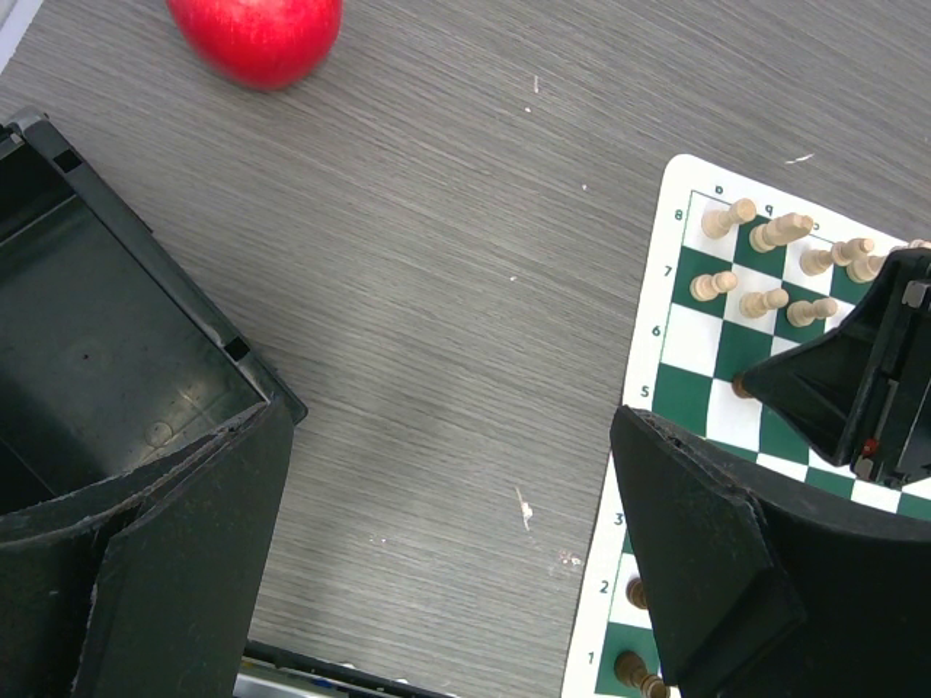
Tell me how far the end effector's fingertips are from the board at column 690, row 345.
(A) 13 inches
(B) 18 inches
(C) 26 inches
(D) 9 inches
D
